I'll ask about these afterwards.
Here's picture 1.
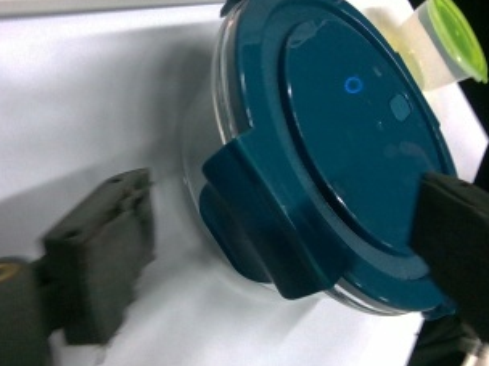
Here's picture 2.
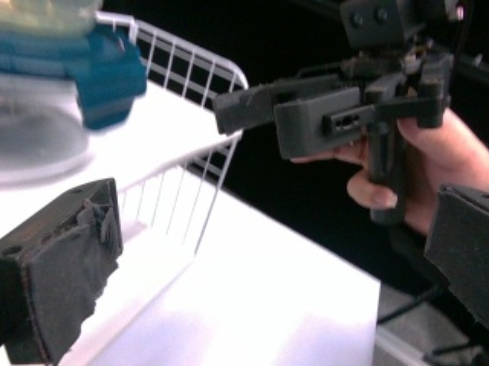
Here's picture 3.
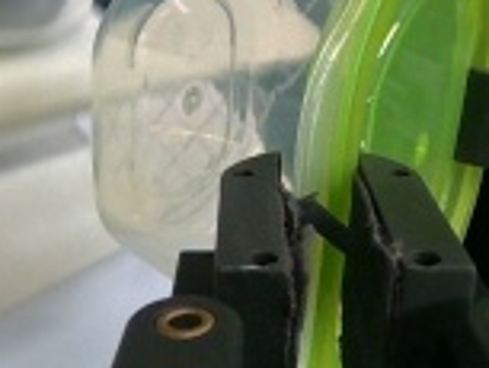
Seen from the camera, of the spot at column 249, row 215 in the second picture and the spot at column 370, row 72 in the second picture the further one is the spot at column 249, row 215 in the second picture.
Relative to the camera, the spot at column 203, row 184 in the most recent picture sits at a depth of 16.3 centimeters.
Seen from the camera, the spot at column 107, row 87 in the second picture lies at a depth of 15.1 centimeters.
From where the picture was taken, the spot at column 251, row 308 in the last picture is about 7.9 centimeters away.
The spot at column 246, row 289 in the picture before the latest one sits 42.9 centimeters from the camera.
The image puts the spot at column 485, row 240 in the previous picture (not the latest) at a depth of 7.4 centimeters.
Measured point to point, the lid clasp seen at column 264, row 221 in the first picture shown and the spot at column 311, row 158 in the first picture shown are 2.8 centimeters apart.
